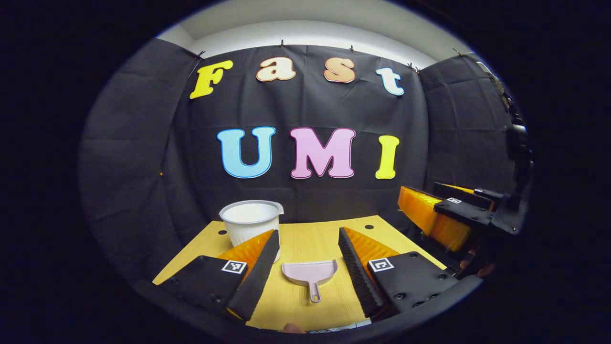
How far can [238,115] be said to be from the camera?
1.291ft

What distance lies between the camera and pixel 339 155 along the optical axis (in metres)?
0.446

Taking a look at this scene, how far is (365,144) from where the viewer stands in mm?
456

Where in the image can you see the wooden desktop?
(305, 239)

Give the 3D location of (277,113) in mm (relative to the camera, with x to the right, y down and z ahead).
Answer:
(-80, -199, 403)

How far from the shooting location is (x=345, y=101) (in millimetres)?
407

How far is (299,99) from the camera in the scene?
39.7 cm

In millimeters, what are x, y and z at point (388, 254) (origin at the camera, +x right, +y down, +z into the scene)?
(57, 62, 80)

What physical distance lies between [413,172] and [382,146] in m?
0.165

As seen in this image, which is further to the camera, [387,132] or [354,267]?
[387,132]

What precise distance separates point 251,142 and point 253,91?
182mm

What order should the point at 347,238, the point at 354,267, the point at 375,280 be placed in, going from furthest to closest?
the point at 347,238 → the point at 354,267 → the point at 375,280

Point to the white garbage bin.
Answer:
(250, 220)

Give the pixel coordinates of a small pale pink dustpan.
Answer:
(310, 275)

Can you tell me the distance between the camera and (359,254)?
0.085 metres

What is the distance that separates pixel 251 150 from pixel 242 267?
40.2 cm

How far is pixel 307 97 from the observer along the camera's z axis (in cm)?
39.7

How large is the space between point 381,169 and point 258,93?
48.1 cm

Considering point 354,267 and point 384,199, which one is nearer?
point 354,267

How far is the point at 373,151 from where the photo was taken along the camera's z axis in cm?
46.6
